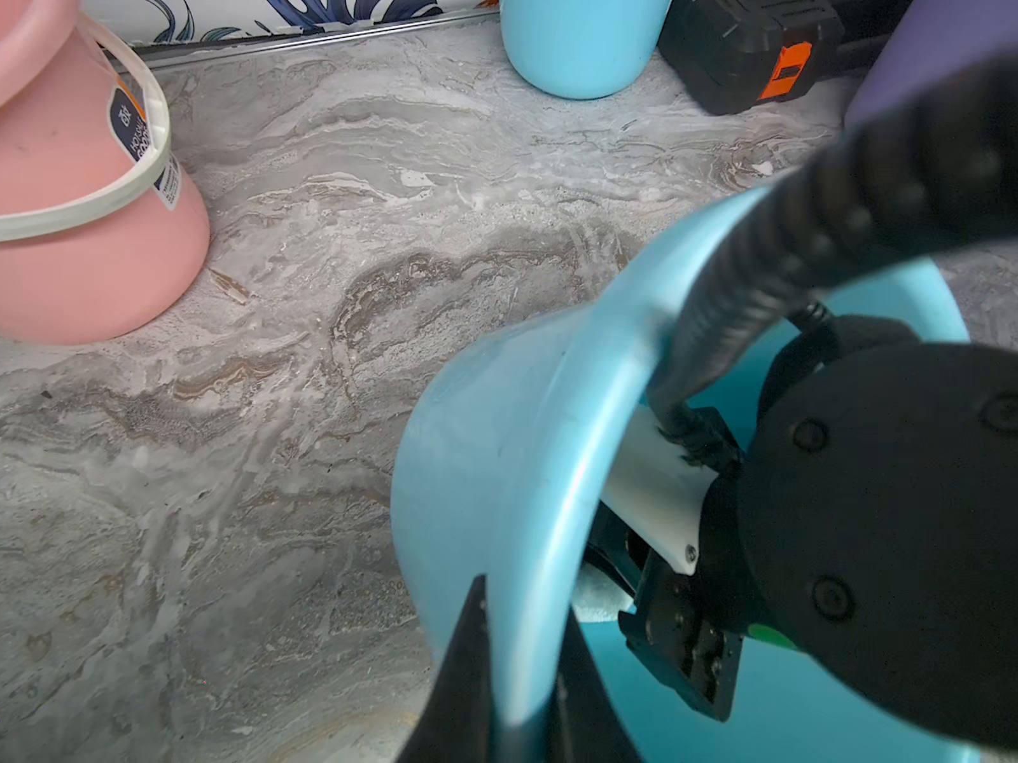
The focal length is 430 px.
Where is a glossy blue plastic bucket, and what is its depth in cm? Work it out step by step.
Pixel: (580, 46)
Opposite edges: (506, 49), (653, 49)
Size in pixels = 653 - 506 = 147 px
Actual size ≈ 13.1 cm
Distance from the camera = focal length · actual size / size in pixels = 430 · 13.1 / 147 = 38.3 cm
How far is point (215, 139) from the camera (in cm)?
38.4
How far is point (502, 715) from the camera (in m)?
0.06
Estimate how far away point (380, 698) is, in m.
0.24
